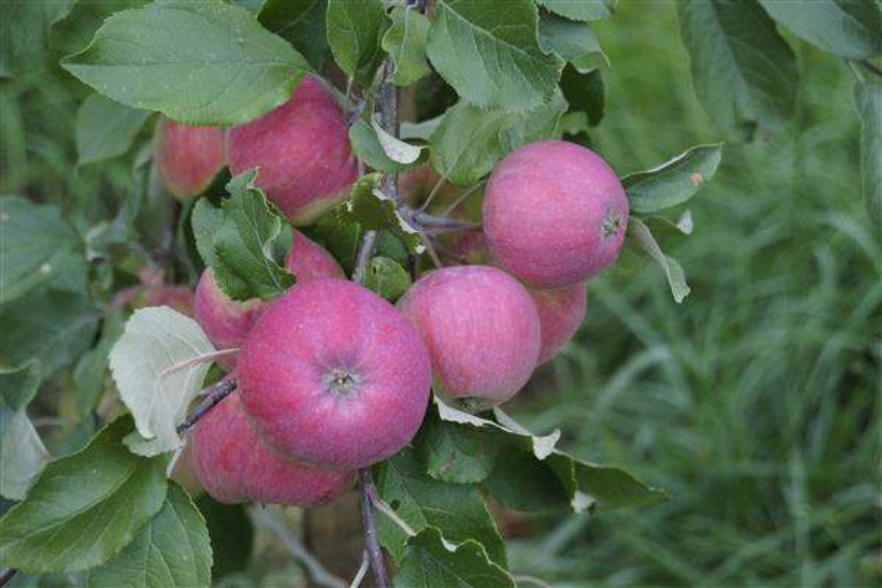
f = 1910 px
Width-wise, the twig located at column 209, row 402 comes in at 0.2 inches.
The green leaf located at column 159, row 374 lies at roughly 28.0 inches from the camera.
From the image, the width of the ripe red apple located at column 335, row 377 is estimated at 2.7 inches.
